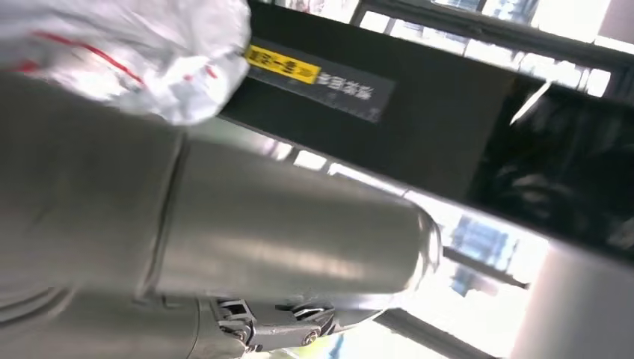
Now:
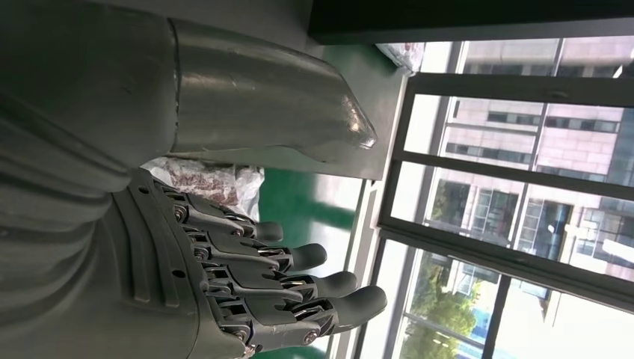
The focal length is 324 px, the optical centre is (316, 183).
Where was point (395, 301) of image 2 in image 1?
hidden
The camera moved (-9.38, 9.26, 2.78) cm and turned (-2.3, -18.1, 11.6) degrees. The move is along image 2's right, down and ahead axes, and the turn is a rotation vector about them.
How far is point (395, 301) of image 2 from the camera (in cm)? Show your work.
Same point in image 1: hidden, so can't triangulate
Estimated depth ≈ 243.1 cm
